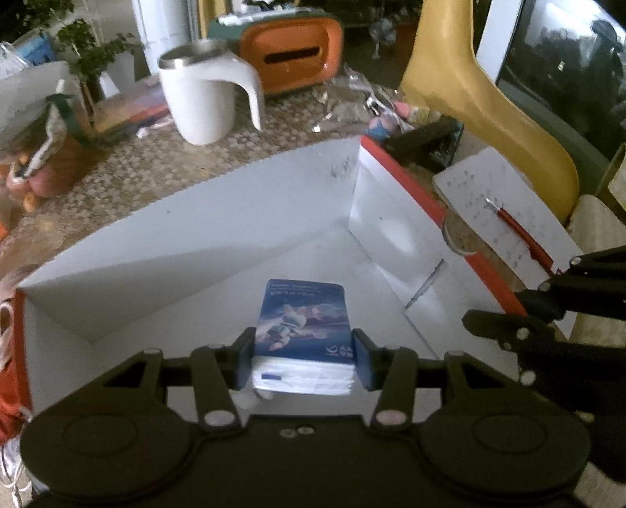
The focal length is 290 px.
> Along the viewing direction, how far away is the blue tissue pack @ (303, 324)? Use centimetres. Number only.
13.9
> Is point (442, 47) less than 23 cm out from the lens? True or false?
false
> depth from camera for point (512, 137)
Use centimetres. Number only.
59.9
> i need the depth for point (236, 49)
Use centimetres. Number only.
30.9
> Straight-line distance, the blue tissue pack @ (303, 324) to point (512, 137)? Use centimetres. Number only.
82.5
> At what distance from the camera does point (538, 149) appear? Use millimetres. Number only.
568
